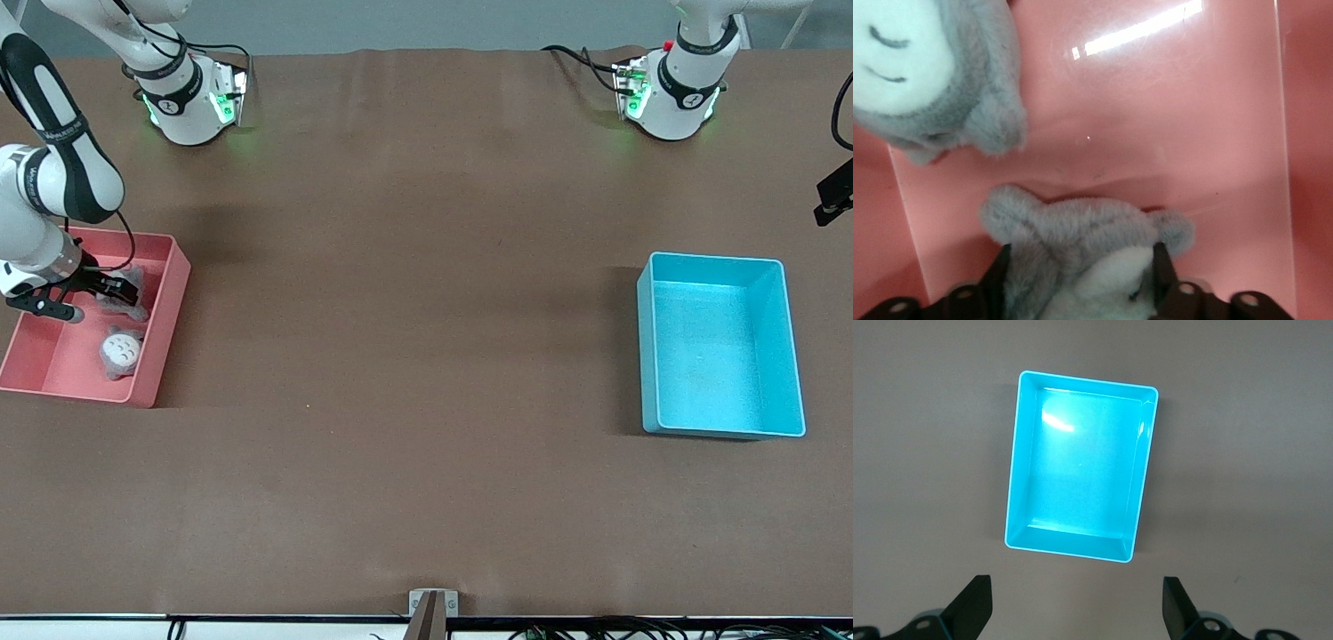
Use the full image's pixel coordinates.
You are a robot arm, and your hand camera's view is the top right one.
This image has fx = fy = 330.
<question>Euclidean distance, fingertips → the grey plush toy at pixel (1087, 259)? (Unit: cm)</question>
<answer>2.5</answer>
